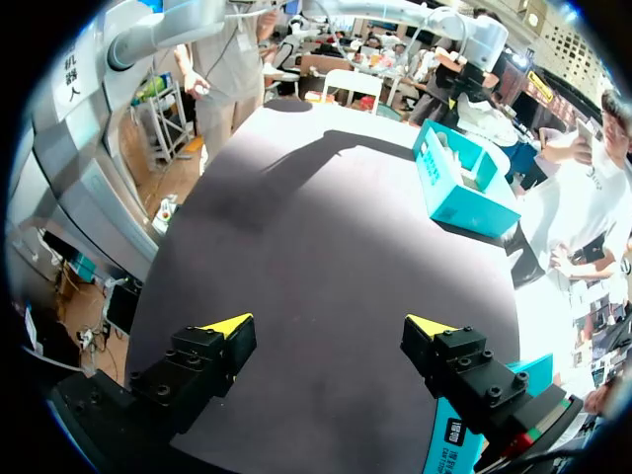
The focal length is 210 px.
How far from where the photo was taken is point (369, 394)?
0.29 m

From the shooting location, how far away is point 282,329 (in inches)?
13.06

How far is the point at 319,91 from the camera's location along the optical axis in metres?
2.05

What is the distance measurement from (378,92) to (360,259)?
1546 mm

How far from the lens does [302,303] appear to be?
0.36 m

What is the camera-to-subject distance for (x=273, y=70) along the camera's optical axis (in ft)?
5.87

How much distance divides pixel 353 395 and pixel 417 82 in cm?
355.6

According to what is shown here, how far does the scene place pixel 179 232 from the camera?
38.6 centimetres

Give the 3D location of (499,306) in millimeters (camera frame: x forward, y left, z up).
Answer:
(412, -468, -176)

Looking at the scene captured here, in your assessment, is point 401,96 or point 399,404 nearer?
point 399,404

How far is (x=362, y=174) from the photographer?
0.57 m

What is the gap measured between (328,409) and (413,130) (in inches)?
40.89

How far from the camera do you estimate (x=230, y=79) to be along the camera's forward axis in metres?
0.66

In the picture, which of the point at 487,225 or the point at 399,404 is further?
the point at 487,225

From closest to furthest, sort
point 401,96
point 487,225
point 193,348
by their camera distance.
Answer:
point 193,348 < point 487,225 < point 401,96

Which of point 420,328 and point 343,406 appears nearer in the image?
point 420,328

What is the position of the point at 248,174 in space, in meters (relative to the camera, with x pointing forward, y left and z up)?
(0.504, 0.217, 0.183)

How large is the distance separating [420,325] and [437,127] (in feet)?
2.54

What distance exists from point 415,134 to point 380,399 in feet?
3.15

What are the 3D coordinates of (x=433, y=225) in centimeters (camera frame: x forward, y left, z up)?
(51.1, -27.9, 4.6)

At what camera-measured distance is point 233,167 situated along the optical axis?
1.679ft

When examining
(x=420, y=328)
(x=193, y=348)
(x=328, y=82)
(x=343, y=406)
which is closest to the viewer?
(x=193, y=348)

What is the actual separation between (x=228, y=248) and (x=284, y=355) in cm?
23.6
